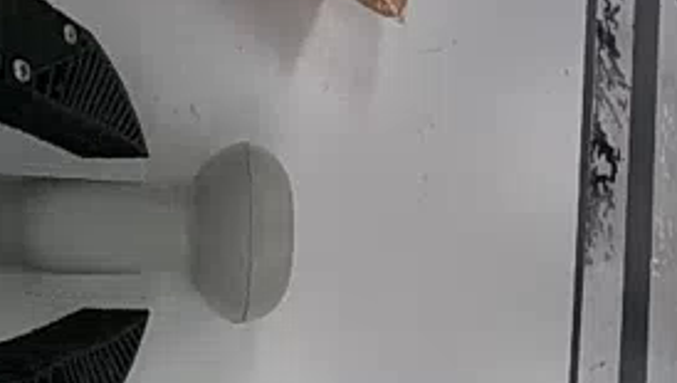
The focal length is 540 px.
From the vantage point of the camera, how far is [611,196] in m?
2.401

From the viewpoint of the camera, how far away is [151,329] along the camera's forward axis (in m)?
0.222

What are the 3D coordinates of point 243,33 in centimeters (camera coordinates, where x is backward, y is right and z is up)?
(-26.5, -4.7, 7.7)

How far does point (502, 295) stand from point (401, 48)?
0.195 meters

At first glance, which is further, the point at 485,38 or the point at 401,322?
the point at 485,38

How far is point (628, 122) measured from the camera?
2588 millimetres

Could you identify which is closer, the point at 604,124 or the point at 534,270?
the point at 534,270

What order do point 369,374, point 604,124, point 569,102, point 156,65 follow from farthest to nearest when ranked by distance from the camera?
point 604,124 > point 569,102 > point 369,374 > point 156,65

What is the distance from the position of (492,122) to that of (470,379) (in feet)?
0.614

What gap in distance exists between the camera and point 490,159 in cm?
40.1

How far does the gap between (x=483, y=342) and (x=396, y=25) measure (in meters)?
0.223

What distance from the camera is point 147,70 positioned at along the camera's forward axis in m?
0.230

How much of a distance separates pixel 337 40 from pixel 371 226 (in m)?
0.107

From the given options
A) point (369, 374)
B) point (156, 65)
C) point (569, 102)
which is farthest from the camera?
point (569, 102)

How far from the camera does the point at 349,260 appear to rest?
299mm

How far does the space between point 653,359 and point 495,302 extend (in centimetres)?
277.4

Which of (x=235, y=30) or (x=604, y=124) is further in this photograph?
(x=604, y=124)

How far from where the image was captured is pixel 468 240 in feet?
1.236

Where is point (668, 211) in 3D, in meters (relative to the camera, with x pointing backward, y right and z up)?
(-2.890, 1.740, -0.109)

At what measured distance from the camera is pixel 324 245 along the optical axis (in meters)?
0.288

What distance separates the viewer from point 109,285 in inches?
8.43

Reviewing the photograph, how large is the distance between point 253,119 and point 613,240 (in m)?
2.493

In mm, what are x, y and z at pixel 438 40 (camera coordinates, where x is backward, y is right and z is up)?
(-370, 66, 100)
